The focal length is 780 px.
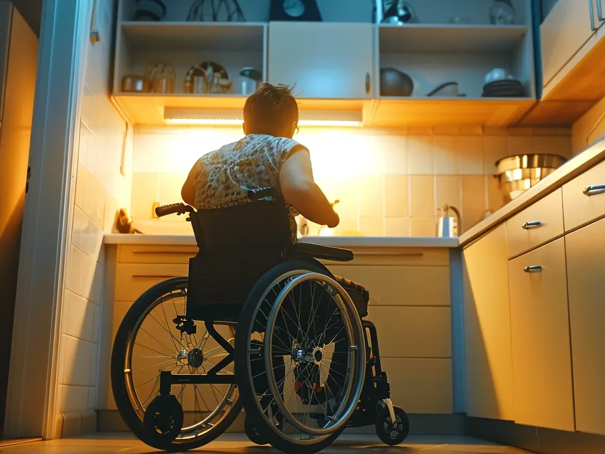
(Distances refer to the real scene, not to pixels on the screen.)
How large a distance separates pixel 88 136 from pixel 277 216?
51.0 inches

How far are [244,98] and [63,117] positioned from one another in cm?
99

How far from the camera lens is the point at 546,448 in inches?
89.3

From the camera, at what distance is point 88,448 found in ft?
6.85

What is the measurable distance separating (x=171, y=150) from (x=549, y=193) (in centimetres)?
209

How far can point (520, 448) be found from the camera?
250 cm

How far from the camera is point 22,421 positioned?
8.36 feet

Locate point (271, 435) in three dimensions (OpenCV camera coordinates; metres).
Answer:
(-0.07, 0.47, 1.76)

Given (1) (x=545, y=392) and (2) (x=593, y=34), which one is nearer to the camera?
(1) (x=545, y=392)

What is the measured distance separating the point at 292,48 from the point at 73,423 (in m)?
1.84

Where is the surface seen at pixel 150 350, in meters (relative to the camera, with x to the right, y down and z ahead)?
(-0.60, 0.49, 3.06)

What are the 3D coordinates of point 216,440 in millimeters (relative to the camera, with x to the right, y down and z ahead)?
(-284, 702, 2566)

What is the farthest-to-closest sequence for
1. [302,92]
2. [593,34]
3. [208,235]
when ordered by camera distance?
[302,92] → [593,34] → [208,235]

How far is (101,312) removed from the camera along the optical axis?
126 inches

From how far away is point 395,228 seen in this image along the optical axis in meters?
3.72

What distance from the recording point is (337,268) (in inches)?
129

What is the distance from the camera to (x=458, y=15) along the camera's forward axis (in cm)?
390

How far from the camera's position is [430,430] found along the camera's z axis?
123 inches

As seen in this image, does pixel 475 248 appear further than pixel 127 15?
No

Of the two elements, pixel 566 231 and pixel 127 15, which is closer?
pixel 566 231

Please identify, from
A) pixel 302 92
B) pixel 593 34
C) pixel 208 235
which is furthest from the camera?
pixel 302 92

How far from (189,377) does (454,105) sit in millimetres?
2069

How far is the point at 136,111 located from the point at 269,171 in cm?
174
